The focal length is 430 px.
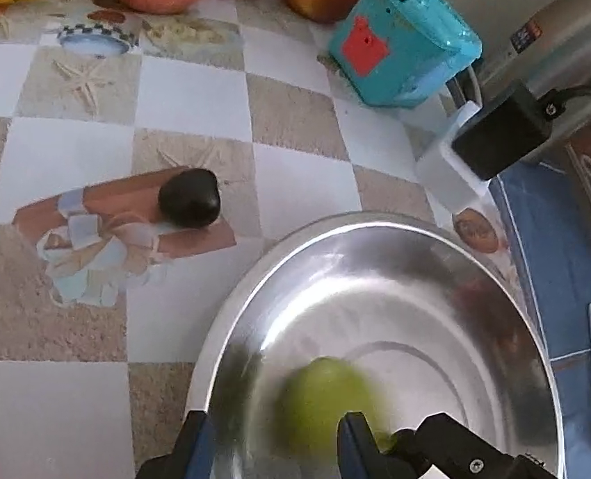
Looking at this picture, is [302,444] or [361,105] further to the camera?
[361,105]

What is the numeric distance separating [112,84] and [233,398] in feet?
0.596

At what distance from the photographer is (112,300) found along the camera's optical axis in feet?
0.549

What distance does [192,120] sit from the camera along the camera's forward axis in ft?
0.752

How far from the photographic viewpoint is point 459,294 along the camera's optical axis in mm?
245

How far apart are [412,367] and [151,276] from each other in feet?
0.482

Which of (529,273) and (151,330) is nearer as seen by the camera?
(151,330)

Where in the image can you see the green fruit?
(322, 405)

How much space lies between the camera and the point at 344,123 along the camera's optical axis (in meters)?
0.288

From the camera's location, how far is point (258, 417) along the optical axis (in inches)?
6.75

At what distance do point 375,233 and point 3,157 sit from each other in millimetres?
188

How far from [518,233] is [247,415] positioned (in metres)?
0.288

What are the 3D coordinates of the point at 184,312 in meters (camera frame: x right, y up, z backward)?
(-0.048, -0.031, -0.180)

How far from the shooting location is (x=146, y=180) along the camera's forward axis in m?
0.200

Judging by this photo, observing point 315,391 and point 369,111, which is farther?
point 369,111

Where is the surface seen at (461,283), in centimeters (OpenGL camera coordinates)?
(10.0, -2.4, -24.3)

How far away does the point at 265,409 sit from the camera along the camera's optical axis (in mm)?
175

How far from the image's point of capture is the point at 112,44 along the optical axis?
23.0 centimetres
